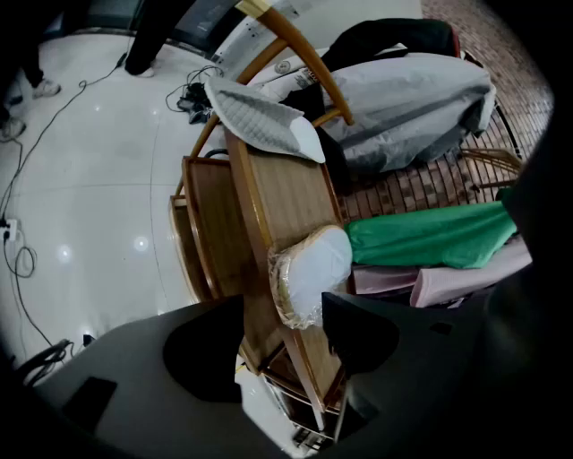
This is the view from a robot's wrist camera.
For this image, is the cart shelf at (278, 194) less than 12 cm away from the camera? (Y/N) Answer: N.
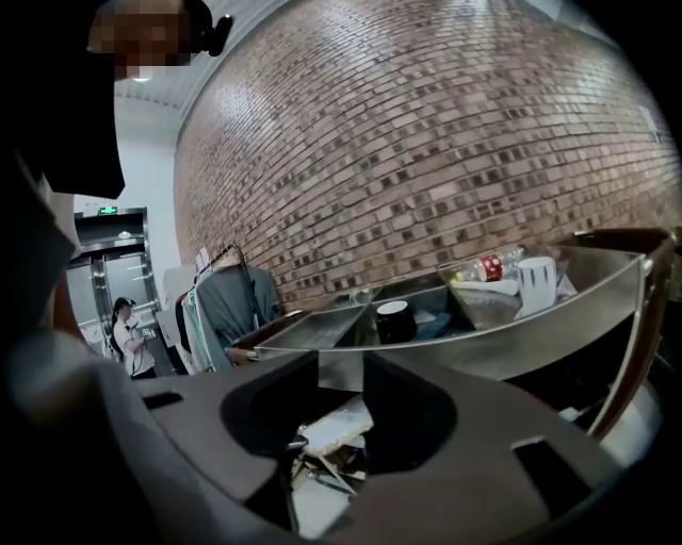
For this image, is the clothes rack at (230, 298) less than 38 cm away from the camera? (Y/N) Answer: N.
